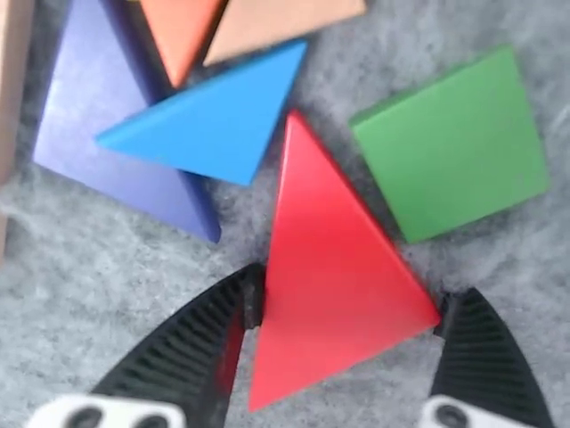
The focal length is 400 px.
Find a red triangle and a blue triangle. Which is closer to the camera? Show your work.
Red triangle: pixel (333, 285), depth ≈ 10.7 cm
Blue triangle: pixel (208, 126), depth ≈ 8.6 cm
Compare the depths: 8.6 < 10.7
Answer: blue triangle
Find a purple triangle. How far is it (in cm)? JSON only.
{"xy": [78, 112], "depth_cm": 8.9}
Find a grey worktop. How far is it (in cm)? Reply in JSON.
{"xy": [80, 294], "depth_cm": 12.1}
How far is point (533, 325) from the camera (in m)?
0.121
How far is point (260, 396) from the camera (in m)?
0.126
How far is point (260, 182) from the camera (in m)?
0.104
